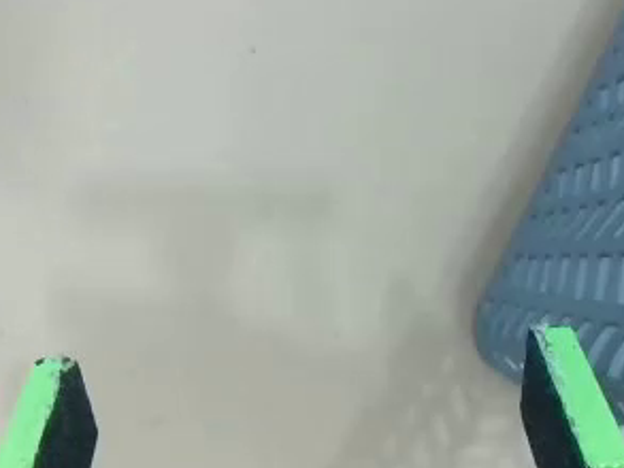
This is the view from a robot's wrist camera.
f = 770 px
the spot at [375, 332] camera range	0.26 metres
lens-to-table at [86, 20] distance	0.24 metres
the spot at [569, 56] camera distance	0.27 metres
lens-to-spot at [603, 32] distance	0.27 metres
